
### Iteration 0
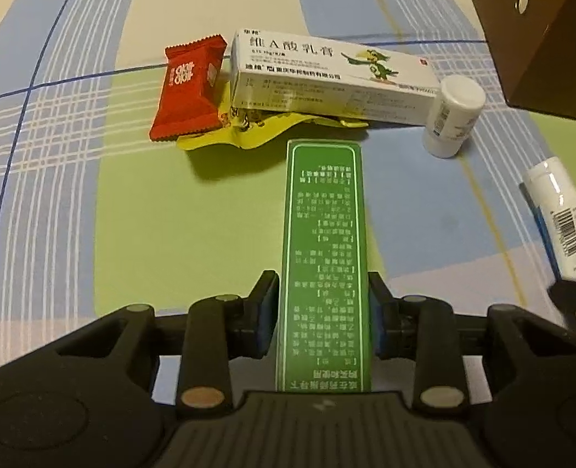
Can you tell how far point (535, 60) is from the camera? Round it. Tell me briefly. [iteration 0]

Close to 21 cm.

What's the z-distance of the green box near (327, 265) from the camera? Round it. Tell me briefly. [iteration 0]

Roughly 14 cm from the viewpoint.


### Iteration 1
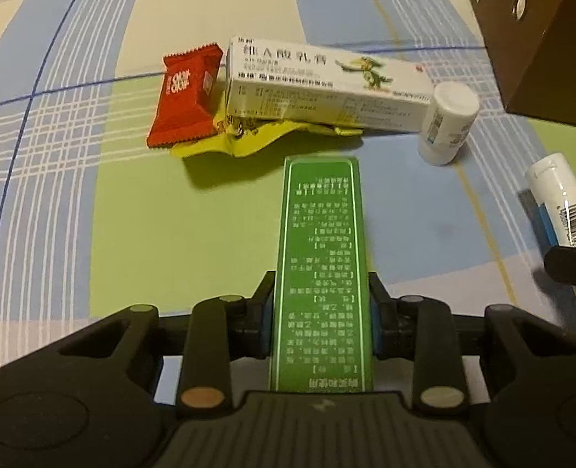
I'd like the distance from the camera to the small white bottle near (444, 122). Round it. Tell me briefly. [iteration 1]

20 cm or so.

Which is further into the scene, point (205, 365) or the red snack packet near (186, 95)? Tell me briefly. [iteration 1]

The red snack packet near (186, 95) is the farther one.

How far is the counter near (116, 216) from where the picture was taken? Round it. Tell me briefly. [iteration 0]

Its depth is about 21 cm.

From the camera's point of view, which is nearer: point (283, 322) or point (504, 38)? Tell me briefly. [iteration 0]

Should be point (283, 322).

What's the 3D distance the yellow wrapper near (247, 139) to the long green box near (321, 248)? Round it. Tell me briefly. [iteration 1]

Approximately 10 cm.

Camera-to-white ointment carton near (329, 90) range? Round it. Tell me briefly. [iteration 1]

21 cm from the camera.

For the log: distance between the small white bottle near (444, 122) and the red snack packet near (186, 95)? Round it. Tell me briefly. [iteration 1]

15 cm

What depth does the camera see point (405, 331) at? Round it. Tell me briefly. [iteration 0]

The camera is 10 cm from point (405, 331).

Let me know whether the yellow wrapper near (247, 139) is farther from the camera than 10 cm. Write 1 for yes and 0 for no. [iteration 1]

1

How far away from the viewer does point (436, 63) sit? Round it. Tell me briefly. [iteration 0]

That's 27 cm.

